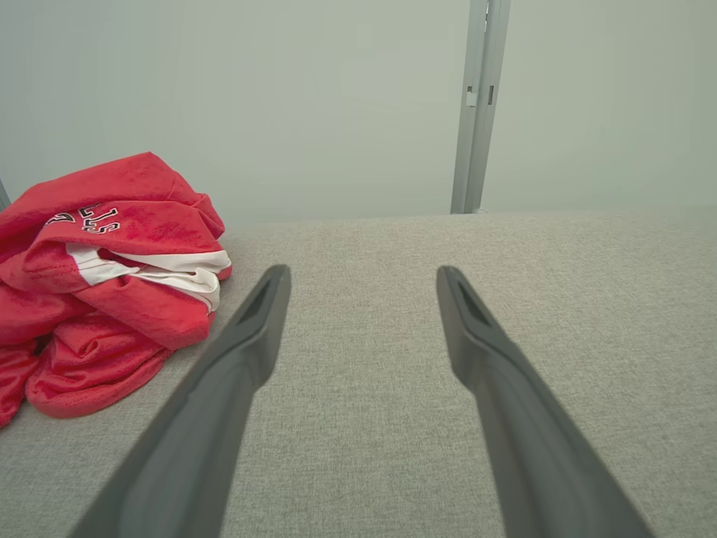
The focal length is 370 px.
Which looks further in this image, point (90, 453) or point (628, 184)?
point (628, 184)

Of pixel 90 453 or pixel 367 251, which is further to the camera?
pixel 367 251

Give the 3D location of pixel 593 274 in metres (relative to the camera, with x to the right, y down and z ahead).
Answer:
(0.227, 0.005, 0.351)

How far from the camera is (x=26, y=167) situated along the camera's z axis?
63.4 centimetres

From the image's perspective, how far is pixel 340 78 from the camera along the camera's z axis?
0.618 metres

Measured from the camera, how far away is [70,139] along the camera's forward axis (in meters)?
0.619

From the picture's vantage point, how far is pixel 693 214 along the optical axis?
0.455 m

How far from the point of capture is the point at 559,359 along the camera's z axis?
10.41 inches

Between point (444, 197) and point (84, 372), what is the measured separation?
0.657 metres

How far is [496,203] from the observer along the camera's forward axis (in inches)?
30.00

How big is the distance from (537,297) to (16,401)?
396mm

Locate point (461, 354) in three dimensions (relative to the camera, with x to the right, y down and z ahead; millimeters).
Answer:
(25, 20, 88)

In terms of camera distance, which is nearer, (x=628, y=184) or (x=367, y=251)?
(x=367, y=251)

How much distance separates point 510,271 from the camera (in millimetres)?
358

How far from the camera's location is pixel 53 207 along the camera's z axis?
233mm

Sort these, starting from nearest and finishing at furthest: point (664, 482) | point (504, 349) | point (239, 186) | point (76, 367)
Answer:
point (504, 349), point (664, 482), point (76, 367), point (239, 186)

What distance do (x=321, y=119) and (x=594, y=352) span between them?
1.831 feet

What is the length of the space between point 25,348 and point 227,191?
0.512 meters

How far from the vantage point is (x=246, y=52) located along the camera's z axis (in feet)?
1.916

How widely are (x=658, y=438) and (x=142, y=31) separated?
787 mm

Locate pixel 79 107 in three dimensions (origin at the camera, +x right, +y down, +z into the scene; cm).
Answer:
(-48.2, -28.0, 59.6)

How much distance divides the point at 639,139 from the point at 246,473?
35.72 inches

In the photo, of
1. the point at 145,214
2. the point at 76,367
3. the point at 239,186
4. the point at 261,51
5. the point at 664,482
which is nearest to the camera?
the point at 664,482
